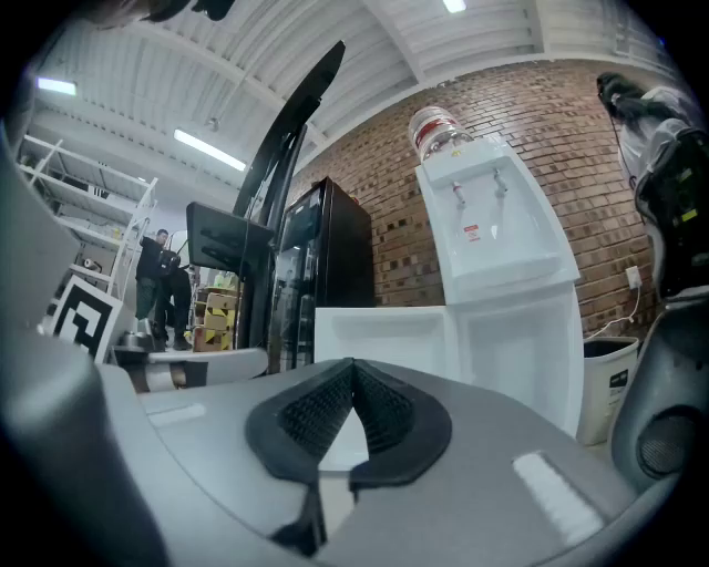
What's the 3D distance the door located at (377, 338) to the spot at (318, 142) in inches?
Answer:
99.1
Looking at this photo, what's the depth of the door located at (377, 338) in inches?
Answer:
12.8
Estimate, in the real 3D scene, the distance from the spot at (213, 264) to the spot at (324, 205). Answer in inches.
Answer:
20.6
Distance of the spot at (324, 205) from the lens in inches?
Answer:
26.1
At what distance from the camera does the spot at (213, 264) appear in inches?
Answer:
22.2
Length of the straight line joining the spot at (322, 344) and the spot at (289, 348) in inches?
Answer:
14.2
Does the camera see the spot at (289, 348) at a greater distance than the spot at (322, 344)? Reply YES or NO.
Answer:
YES
